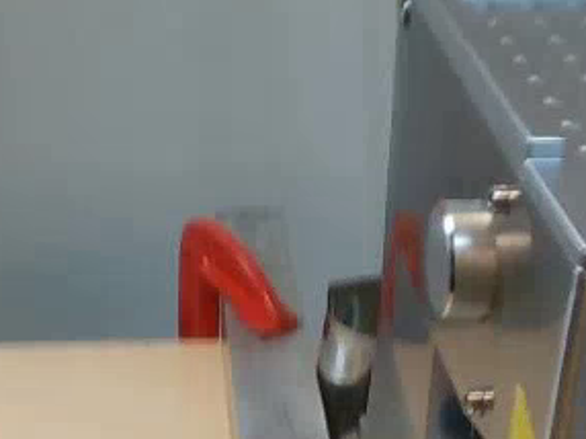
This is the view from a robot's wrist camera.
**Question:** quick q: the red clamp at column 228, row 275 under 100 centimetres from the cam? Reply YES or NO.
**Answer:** YES

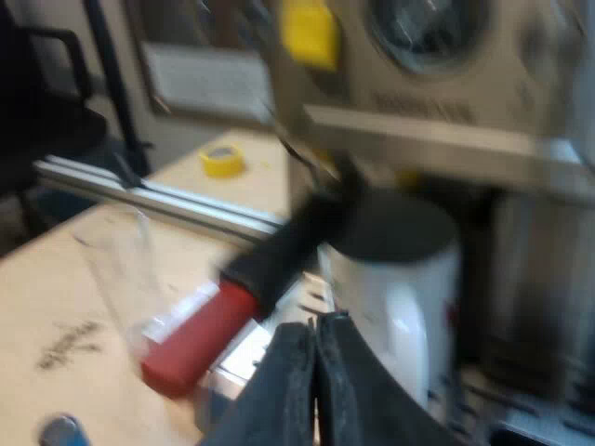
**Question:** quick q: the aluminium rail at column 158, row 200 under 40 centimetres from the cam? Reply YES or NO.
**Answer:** NO

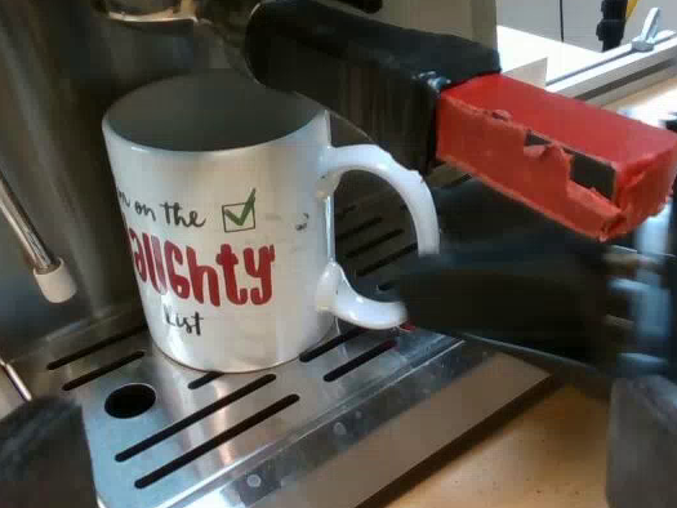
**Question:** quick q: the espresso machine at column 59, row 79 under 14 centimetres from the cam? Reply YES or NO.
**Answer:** NO

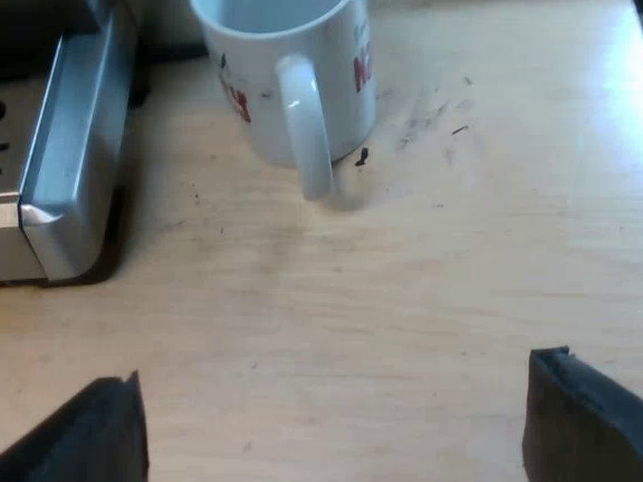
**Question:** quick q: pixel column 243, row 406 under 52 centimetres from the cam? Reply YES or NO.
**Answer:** YES

